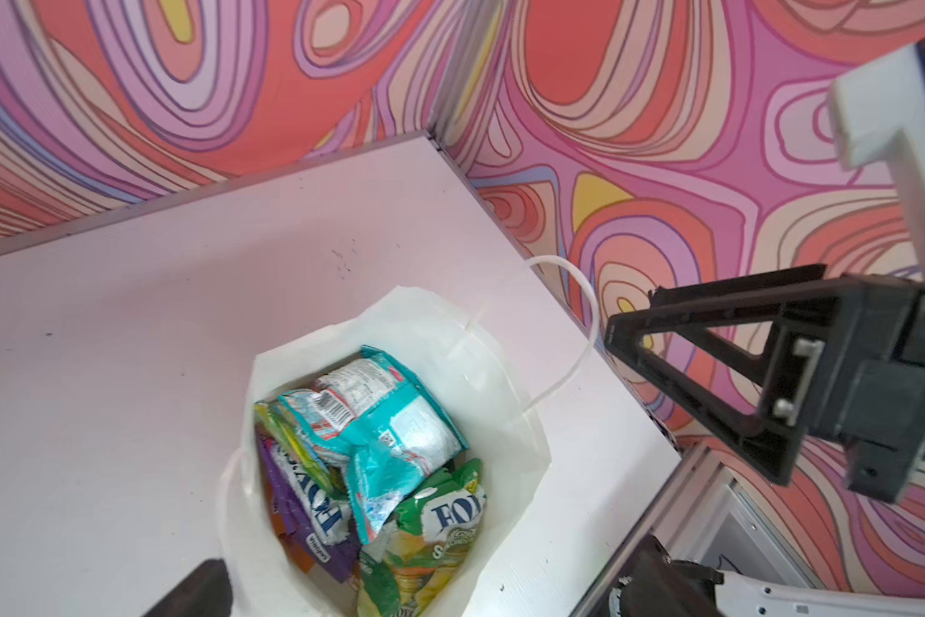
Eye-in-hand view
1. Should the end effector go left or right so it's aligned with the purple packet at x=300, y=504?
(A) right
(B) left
(B) left
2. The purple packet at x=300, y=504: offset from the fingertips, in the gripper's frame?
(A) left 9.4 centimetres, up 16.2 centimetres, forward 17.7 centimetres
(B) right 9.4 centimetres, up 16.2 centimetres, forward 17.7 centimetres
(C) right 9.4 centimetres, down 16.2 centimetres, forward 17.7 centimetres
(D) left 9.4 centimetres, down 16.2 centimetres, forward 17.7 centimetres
(D) left 9.4 centimetres, down 16.2 centimetres, forward 17.7 centimetres
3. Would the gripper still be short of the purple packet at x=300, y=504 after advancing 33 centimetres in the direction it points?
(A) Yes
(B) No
(B) No
